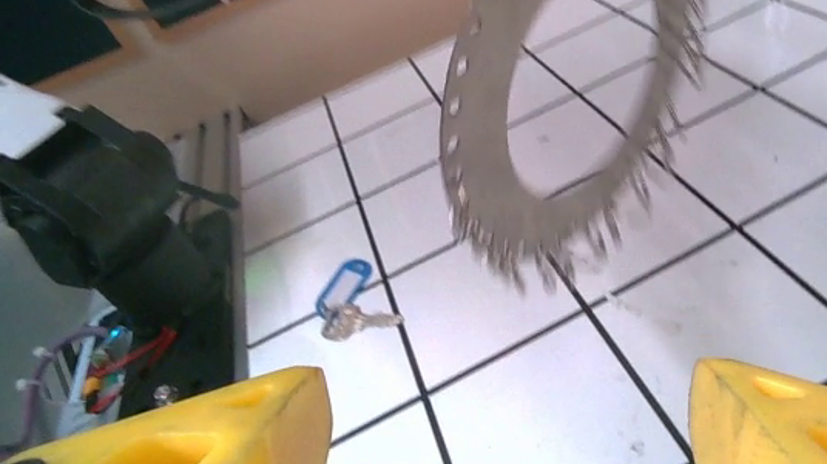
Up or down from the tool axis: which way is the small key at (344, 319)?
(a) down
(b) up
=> (a)
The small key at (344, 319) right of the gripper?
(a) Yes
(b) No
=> (b)
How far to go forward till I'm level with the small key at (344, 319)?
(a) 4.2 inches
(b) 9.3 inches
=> (b)
